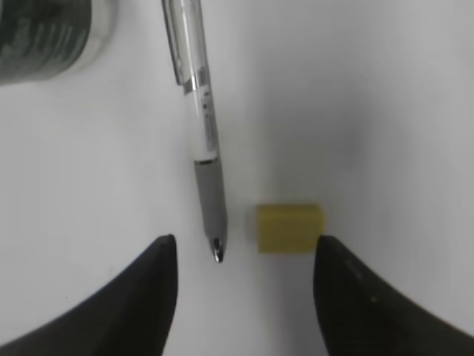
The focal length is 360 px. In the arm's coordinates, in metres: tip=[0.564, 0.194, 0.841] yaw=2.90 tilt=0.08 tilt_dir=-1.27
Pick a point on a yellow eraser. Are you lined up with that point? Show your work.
Yellow eraser: at (290, 229)
Spot straight below the gripper: (247, 191)
Offset right in the image: about 0.021 m
Offset up in the image: about -0.015 m
Image right, in the arm's axes = (cos(yaw), sin(yaw)) = (cos(2.90), sin(2.90)) = (-0.971, 0.239)
Image up, in the arm's axes = (-sin(yaw), cos(yaw)) = (-0.239, -0.971)
Move = offset right * image right + offset up * image up = 0.021 * (-0.971, 0.239) + (-0.015) * (-0.239, -0.971) = (-0.017, 0.020) m
Target = tip + move = (0.564, 0.194) + (-0.017, 0.020) = (0.547, 0.214) m
Distance to move = sqrt((-0.017)^2 + 0.020^2) = 0.026 m
Lined up (within 0.02 m)? 0.026 >= 0.02, so no
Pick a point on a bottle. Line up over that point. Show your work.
Bottle: at (52, 38)
Spot straight below the gripper: (247, 191)
Offset right in the image: about -0.061 m
Offset up in the image: about 0.069 m
Image right, in the arm's axes = (cos(yaw), sin(yaw)) = (cos(2.90), sin(2.90)) = (-0.971, 0.239)
Image up, in the arm's axes = (-sin(yaw), cos(yaw)) = (-0.239, -0.971)
Move = offset right * image right + offset up * image up = -0.061 * (-0.971, 0.239) + 0.069 * (-0.239, -0.971) = (0.043, -0.082) m
Target = tip + move = (0.564, 0.194) + (0.043, -0.082) = (0.607, 0.112) m
Distance to move = sqrt(0.043^2 + (-0.082)^2) = 0.093 m
Lined up to begin with (within 0.02 m)? 0.093 >= 0.02, so no
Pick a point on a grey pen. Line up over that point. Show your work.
Grey pen: at (183, 14)
Spot straight below the gripper: (247, 191)
Offset right in the image: about -0.028 m
Offset up in the image: about 0.081 m
Image right, in the arm's axes = (cos(yaw), sin(yaw)) = (cos(2.90), sin(2.90)) = (-0.971, 0.239)
Image up, in the arm's axes = (-sin(yaw), cos(yaw)) = (-0.239, -0.971)
Move = offset right * image right + offset up * image up = -0.028 * (-0.971, 0.239) + 0.081 * (-0.239, -0.971) = (0.008, -0.085) m
Target = tip + move = (0.564, 0.194) + (0.008, -0.085) = (0.572, 0.109) m
Distance to move = sqrt(0.008^2 + (-0.085)^2) = 0.085 m
Lined up to begin with (within 0.02 m)? 0.085 >= 0.02, so no
